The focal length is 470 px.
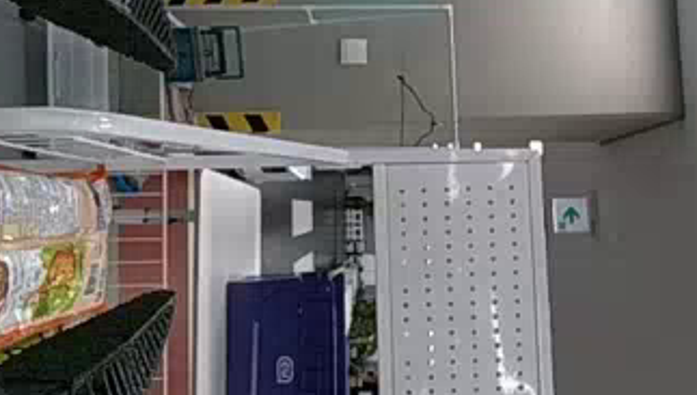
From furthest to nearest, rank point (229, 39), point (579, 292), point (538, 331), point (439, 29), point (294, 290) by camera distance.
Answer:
1. point (579, 292)
2. point (439, 29)
3. point (229, 39)
4. point (294, 290)
5. point (538, 331)

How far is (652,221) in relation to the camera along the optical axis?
93.18 inches

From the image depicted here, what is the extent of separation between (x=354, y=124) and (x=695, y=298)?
1.732 metres

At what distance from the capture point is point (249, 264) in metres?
1.637

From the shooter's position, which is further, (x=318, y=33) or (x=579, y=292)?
(x=579, y=292)

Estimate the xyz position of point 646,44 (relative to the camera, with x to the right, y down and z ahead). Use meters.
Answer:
(1.395, -0.718, 2.114)

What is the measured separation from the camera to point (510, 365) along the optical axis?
1.705 ft

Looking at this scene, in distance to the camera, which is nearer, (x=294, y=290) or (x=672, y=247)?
(x=294, y=290)

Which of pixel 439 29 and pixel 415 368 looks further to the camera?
pixel 439 29

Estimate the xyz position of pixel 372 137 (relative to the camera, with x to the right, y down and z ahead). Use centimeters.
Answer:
(12.2, -30.8, 236.9)

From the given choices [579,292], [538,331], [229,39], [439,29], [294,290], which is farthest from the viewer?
[579,292]

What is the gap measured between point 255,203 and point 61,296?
51.77 inches

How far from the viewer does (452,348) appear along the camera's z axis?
523 mm

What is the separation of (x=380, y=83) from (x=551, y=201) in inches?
62.04

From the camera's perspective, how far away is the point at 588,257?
307.8 centimetres

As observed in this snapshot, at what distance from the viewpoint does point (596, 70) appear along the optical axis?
6.986 ft

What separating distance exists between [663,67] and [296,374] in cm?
209.6

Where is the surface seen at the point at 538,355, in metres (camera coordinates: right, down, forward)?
(0.210, 0.174, 0.518)

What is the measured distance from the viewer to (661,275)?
7.585 feet

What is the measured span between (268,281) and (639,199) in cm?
212.5

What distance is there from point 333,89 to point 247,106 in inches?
16.98

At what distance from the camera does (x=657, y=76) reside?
2105 millimetres

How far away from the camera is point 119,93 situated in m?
2.180
